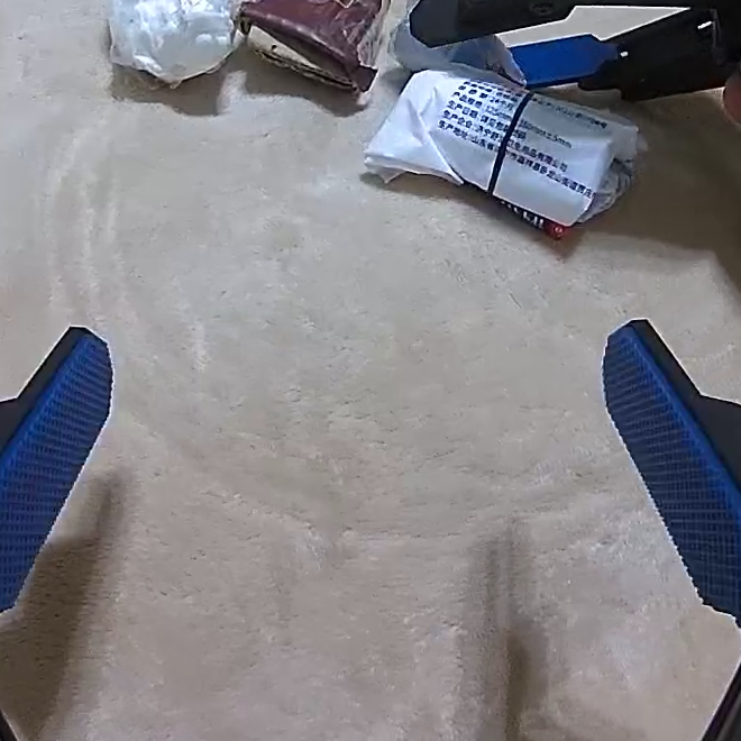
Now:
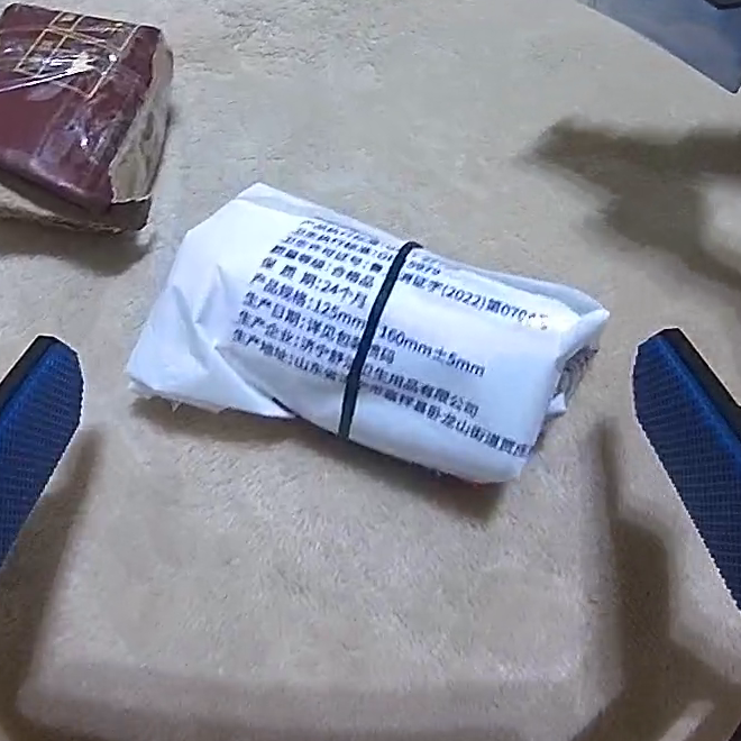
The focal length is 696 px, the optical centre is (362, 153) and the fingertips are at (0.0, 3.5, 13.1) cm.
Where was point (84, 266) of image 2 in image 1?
[325, 108]
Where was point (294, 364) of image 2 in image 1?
[471, 140]
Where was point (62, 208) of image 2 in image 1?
[325, 65]
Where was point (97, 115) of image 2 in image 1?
[350, 17]
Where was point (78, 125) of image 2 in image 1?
[340, 20]
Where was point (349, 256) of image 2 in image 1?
[500, 93]
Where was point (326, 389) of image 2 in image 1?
[486, 156]
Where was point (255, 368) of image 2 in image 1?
[447, 145]
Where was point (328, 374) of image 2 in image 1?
[489, 146]
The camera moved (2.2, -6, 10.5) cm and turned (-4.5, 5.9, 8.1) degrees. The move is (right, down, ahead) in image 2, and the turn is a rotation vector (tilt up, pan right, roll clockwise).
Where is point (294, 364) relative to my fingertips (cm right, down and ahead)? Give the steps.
In image 1: (471, 140)
Lens distortion: small
With the camera's turn undone = (471, 140) rotated by (4.5, -5.9, -8.1) degrees = (392, 76)
Disparity in y = 76 - 364 = -288 px
Pixels from centre = 76 - 153 = -77 px
Depth = (focal length × move down - pixels from centre × move ahead) / disparity = (696 × (-6) - (-77) × 10.5) / (-288) = (-4176 - (-808.5)) / (-288) = -3367.5 / (-288) = 11.7 cm
Right of the camera ≈ -1.2 cm
Down from the camera ≈ 3.7 cm
Offset = (right, down, depth) - fingertips = (-1.2, 3.7, 11.7) - (0.0, 3.5, 13.1) = (-1.2, 0.2, -1.4) cm
Between the fingers? yes
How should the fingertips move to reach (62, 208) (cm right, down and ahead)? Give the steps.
In image 1: (325, 65)
Lens distortion: significant, but it mostly cancels in the depth
With the camera's turn undone = (325, 65) rotated by (4.5, -5.9, -8.1) degrees = (235, 19)
Disparity in y = 19 - 208 = -189 px
Pixels from centre = 19 - 153 = -134 px
Depth = (focal length × move down - pixels from centre × move ahead) / disparity = (696 × (-6) - (-134) × 10.5) / (-189) = (-4176 - (-1407)) / (-189) = -2769 / (-189) = 14.7 cm
Right of the camera ≈ -6.8 cm
Down from the camera ≈ 1.2 cm
Offset = (right, down, depth) - fingertips = (-6.8, 1.2, 14.7) - (0.0, 3.5, 13.1) = (-6.8, -2.3, 1.6) cm
Between the fingers? no
